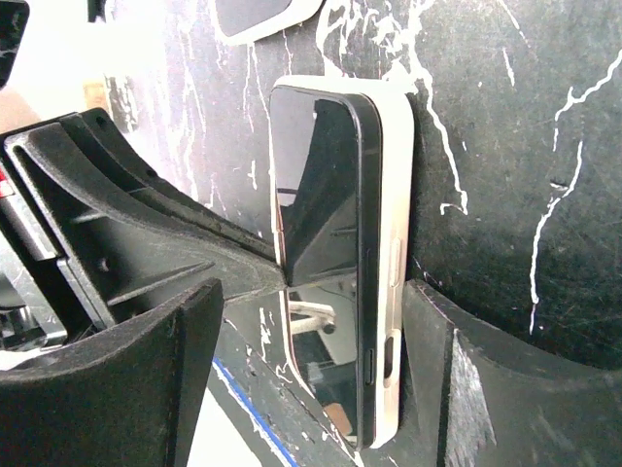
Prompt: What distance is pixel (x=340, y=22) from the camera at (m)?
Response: Somewhere near 0.15 m.

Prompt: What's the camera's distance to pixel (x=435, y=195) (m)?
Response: About 0.13 m.

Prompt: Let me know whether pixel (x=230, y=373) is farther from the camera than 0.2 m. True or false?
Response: true

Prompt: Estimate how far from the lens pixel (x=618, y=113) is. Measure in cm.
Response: The depth is 9 cm.

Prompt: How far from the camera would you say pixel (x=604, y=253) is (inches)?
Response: Its depth is about 4 in.

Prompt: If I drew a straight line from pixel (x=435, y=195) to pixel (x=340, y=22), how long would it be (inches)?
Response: Roughly 3 in.

